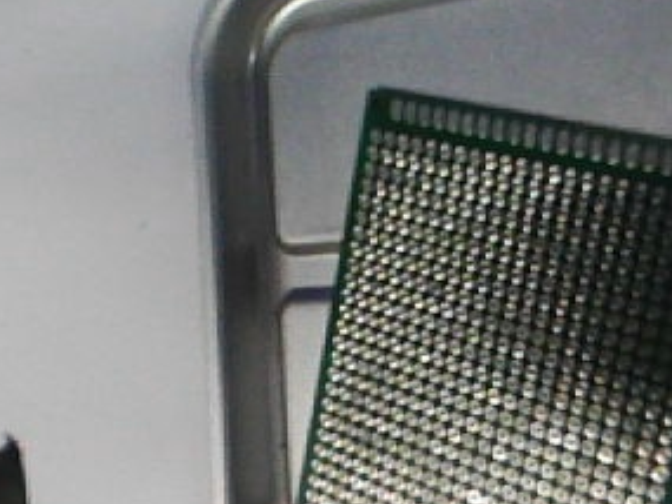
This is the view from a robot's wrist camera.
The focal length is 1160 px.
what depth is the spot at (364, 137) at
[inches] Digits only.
7.0
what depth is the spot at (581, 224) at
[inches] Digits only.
6.2
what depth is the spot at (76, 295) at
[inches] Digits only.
8.9
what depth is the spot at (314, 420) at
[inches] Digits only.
7.3
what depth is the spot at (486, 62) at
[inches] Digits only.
6.7
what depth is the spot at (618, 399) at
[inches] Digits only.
6.1
